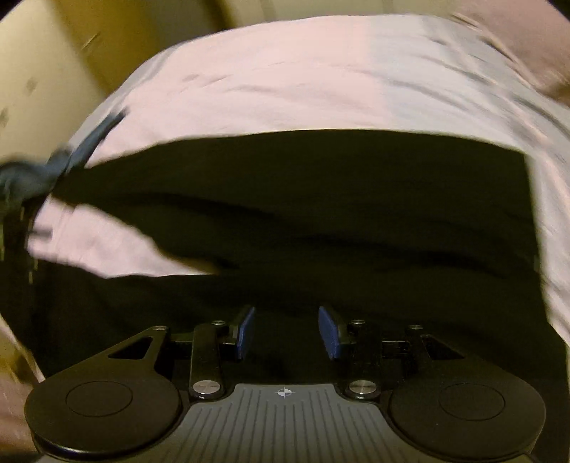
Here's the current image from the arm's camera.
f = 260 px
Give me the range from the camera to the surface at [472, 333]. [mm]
179 mm
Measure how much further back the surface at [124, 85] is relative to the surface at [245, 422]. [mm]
782 mm
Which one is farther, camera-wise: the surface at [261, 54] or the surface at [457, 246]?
The surface at [261, 54]
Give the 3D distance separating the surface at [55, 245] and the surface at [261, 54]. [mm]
680 mm
